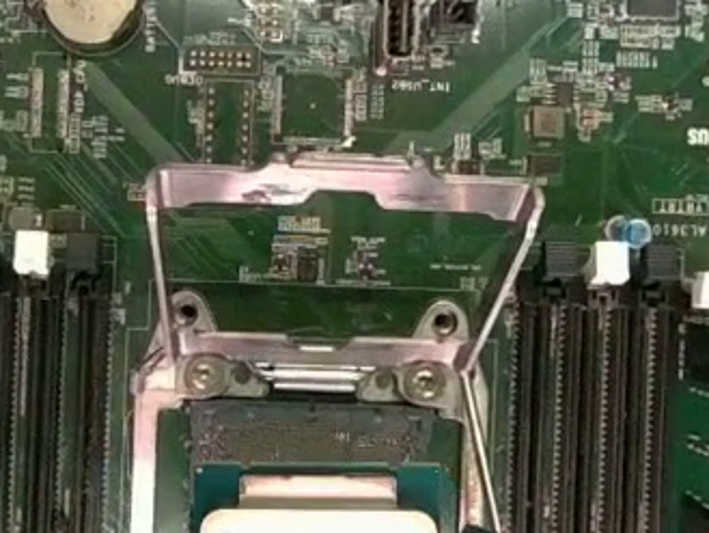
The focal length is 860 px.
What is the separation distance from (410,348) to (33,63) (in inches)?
4.00

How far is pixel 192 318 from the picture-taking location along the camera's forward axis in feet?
0.601

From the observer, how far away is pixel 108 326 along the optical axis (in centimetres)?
18.0

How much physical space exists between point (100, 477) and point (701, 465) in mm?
123

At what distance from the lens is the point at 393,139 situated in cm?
18.8

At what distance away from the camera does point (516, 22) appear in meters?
0.190

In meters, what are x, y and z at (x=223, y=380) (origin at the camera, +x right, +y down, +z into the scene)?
(-0.028, 0.024, 0.179)

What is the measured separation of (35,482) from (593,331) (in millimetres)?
124

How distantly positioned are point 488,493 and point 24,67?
0.446ft

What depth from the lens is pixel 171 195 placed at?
0.128m

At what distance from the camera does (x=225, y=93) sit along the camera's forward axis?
0.601ft

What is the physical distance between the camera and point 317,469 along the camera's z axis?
0.158 metres

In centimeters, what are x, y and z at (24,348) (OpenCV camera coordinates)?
(-7.0, 1.8, 17.7)

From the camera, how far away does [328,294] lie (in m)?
0.187

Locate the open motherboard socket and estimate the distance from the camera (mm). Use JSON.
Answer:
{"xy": [324, 439], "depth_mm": 176}
